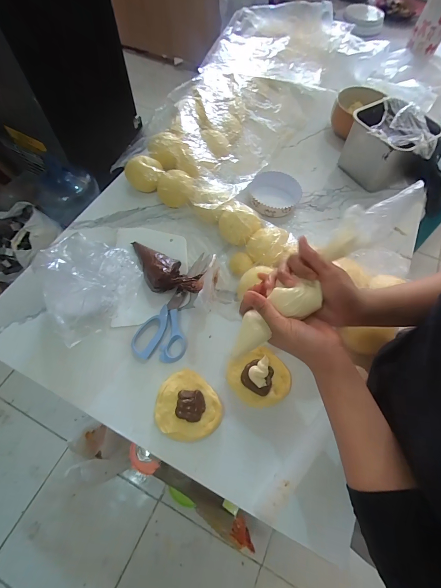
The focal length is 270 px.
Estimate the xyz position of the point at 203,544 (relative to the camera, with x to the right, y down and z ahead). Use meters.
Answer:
(-0.066, 0.952, 1.043)

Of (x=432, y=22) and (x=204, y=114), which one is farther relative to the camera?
(x=432, y=22)

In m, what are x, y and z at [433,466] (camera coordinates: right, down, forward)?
(0.201, 0.163, 0.258)

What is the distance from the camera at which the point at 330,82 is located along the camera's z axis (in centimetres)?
68.1

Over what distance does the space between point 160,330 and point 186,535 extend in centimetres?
107.1

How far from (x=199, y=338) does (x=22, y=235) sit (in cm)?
108.3

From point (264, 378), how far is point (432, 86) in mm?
892

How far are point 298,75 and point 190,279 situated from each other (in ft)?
1.98

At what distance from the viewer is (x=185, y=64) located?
81.82 inches

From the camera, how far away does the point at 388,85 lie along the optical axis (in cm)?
72.3

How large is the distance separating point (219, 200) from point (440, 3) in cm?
85.6

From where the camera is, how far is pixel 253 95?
62.0cm

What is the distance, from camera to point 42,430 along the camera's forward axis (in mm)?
1041

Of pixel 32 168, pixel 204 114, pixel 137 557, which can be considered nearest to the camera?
pixel 204 114

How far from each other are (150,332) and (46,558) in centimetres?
97.9

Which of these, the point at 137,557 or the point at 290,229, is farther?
the point at 137,557

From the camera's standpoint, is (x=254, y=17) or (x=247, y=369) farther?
(x=254, y=17)

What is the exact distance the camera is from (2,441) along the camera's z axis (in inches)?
39.83

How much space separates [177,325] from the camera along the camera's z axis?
16.66 inches

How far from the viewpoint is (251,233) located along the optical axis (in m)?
0.47

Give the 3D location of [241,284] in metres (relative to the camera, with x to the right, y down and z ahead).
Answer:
(0.034, -0.015, 0.438)

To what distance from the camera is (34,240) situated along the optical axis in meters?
1.08

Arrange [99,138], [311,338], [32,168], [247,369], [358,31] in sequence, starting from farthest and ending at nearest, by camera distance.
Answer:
[99,138] → [32,168] → [358,31] → [247,369] → [311,338]
